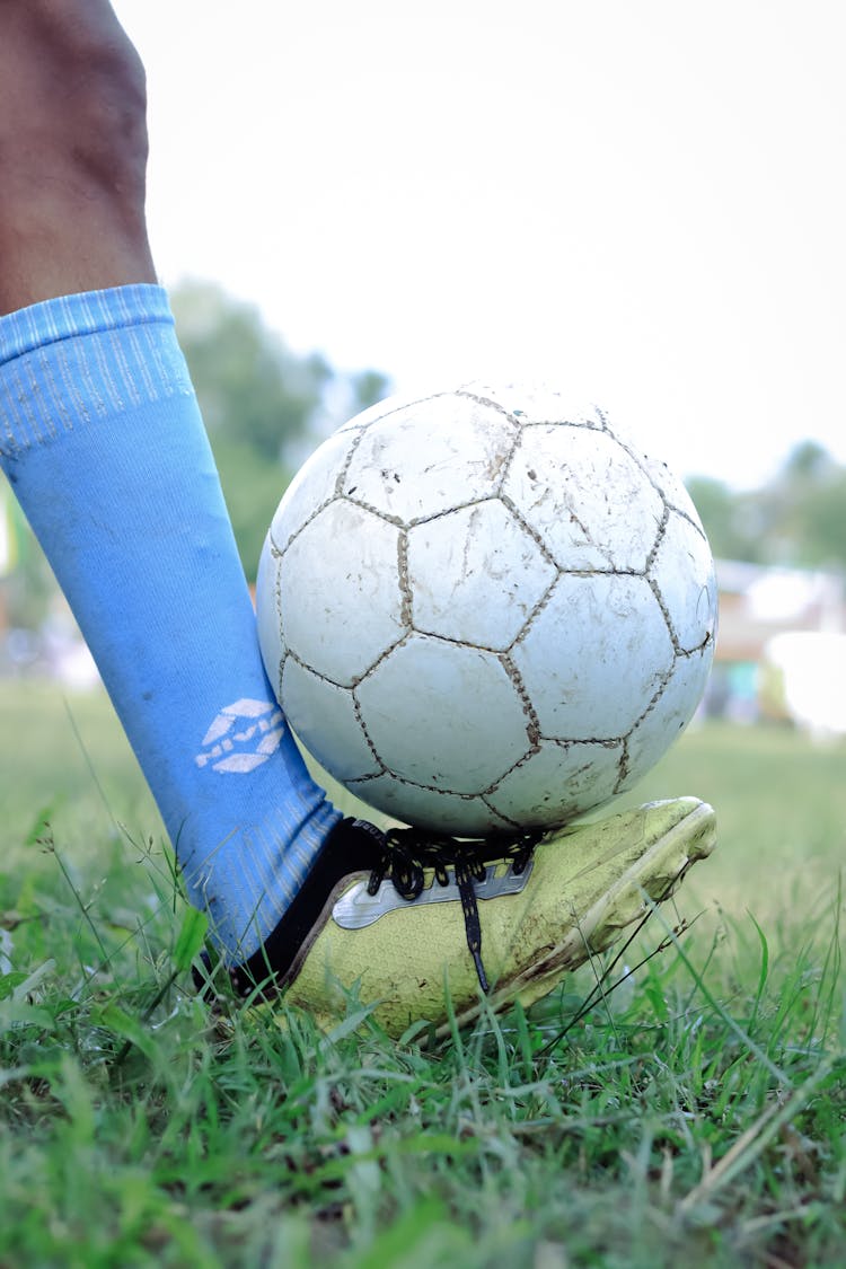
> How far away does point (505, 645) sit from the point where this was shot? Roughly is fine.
It's roughly 82 centimeters from the lens.
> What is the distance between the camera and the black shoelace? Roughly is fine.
Estimated at 86 centimeters.
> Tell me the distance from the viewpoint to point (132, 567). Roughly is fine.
Depth: 86 centimeters.
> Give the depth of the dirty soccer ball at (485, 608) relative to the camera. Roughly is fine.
It's about 82 centimeters away.
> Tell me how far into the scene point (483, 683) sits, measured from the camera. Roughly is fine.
Approximately 82 centimeters.
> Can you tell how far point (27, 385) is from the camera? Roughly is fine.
The depth is 84 centimeters.
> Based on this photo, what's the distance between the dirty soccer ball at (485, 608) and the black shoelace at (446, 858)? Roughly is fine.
They're about 13 centimeters apart.
